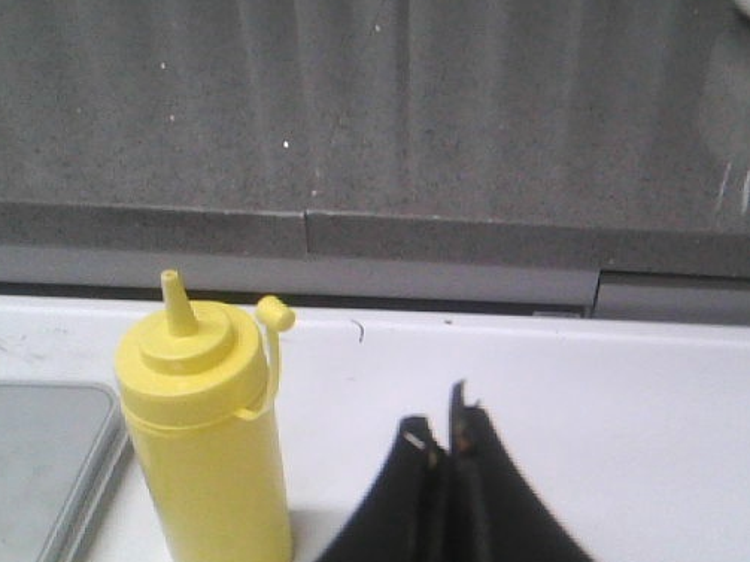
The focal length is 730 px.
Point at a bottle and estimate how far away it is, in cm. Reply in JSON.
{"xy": [196, 379], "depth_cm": 29.2}
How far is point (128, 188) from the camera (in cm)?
54.6
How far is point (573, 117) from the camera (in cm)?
67.8
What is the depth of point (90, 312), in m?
0.572
